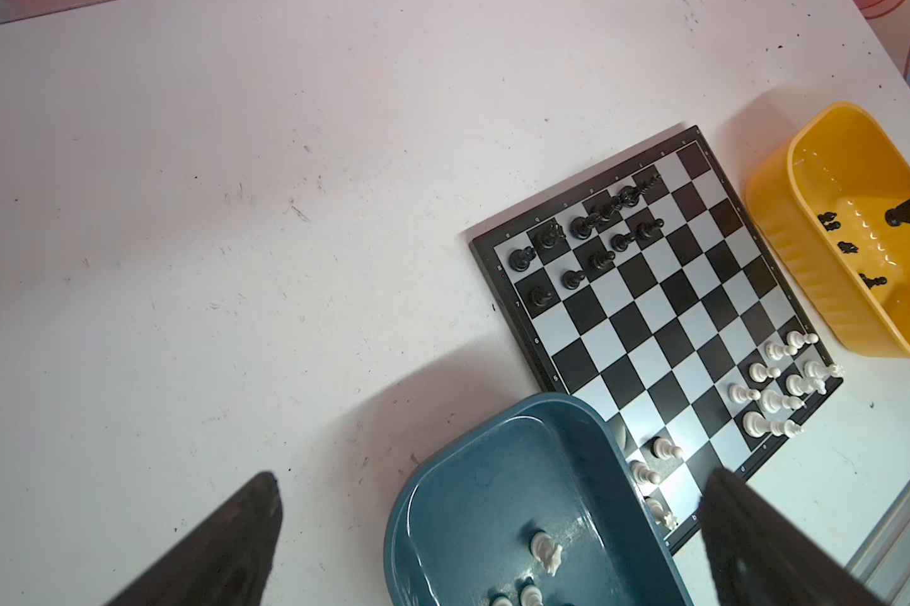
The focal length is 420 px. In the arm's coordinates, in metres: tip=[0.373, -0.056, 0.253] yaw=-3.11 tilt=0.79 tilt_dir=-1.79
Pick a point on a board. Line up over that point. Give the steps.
Board: at (645, 339)
Going straight down, the gripper lands at: (400, 428)
Error right in the picture: about 0.207 m
Error up in the picture: about 0.066 m
Picture right, in the arm's axes = (cos(yaw), sin(yaw)) = (cos(-3.11), sin(-3.11)) = (-1.000, -0.032)
Picture up, in the arm's axes = (-sin(yaw), cos(yaw)) = (0.032, -1.000)
Move = error right * picture right + error up * picture up = 0.207 * (-1.000, -0.032) + 0.066 * (0.032, -1.000) = (-0.205, -0.073) m
Goal = tip + move = (0.373, -0.056) + (-0.205, -0.073) = (0.168, -0.129) m
Length of the move = sqrt((-0.205)^2 + (-0.073)^2) = 0.218 m
Lined up to begin with (within 0.02 m)? 0.218 >= 0.02, so no
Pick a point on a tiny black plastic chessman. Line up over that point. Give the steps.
Tiny black plastic chessman: at (524, 256)
Going straight down, the gripper lands at: (400, 428)
Error right in the picture: about 0.087 m
Error up in the picture: about 0.122 m
Picture right, in the arm's axes = (cos(yaw), sin(yaw)) = (cos(-3.11), sin(-3.11)) = (-1.000, -0.032)
Picture up, in the arm's axes = (-sin(yaw), cos(yaw)) = (0.032, -1.000)
Move = error right * picture right + error up * picture up = 0.087 * (-1.000, -0.032) + 0.122 * (0.032, -1.000) = (-0.083, -0.125) m
Goal = tip + move = (0.373, -0.056) + (-0.083, -0.125) = (0.290, -0.181) m
Length of the move = sqrt((-0.083)^2 + (-0.125)^2) = 0.150 m
Lined up to begin with (within 0.02 m)? 0.150 >= 0.02, so no
